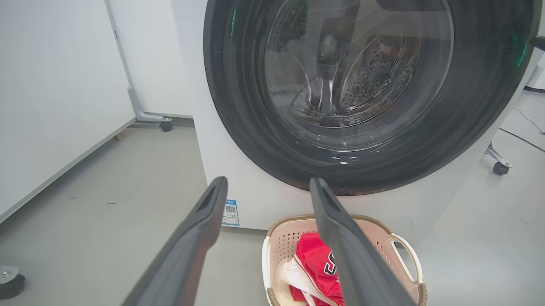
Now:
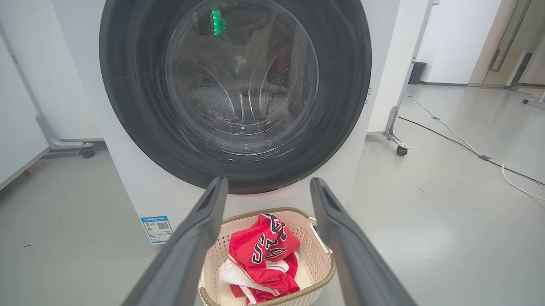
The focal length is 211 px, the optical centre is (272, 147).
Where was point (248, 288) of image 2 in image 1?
[312, 296]
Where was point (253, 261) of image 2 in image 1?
[325, 271]
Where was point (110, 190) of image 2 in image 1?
[182, 163]
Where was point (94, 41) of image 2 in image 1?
[197, 12]
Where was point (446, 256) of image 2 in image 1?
out of view
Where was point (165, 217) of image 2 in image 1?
[234, 202]
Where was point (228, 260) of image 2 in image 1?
[293, 260]
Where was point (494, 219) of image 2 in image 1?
out of view
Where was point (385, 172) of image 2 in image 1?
[478, 193]
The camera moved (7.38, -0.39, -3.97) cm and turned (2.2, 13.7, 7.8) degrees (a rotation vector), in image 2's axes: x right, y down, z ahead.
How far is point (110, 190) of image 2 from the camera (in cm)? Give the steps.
In image 1: (182, 163)
Lens distortion: small
With the camera's turn undone = (182, 163) rotated by (-2.2, -13.7, -7.8) degrees = (118, 192)
Parallax in x = 118 - 110 = 8 px, too small to triangulate
Depth by eye ≈ 77.7 cm
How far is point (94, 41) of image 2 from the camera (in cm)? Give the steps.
In image 1: (197, 12)
Lens distortion: too large to triangulate
Depth by eye ≈ 33.1 cm
